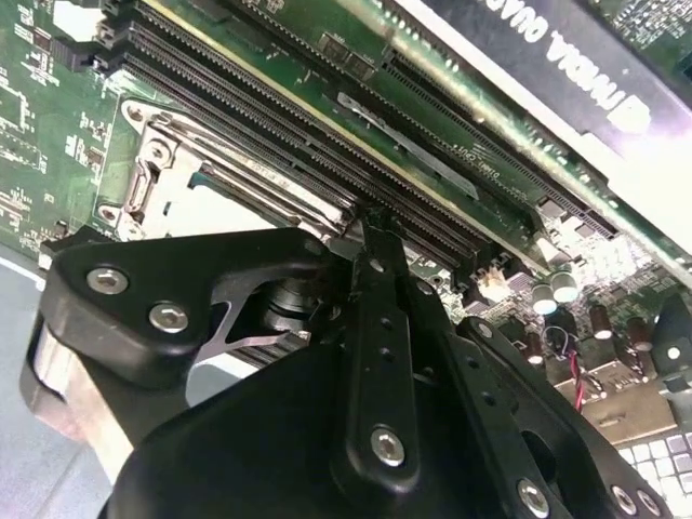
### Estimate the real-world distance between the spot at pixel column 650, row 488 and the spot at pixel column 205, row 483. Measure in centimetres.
~8.3 cm

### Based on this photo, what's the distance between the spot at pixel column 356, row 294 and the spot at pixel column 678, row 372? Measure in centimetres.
~13.0 cm

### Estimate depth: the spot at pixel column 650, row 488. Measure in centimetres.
~8.2 cm

